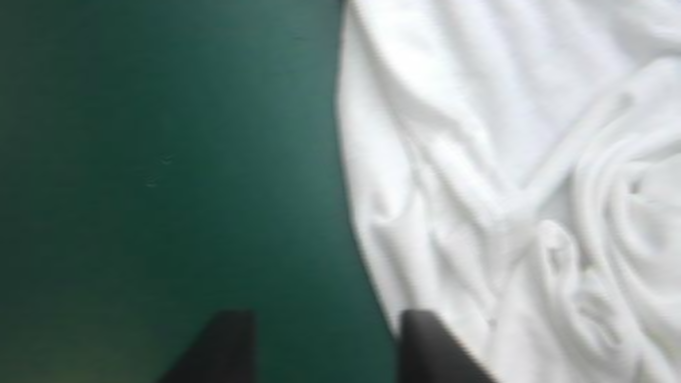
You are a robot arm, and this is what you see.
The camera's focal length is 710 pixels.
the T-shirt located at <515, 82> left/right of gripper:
right
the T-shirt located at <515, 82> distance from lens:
13.4 inches
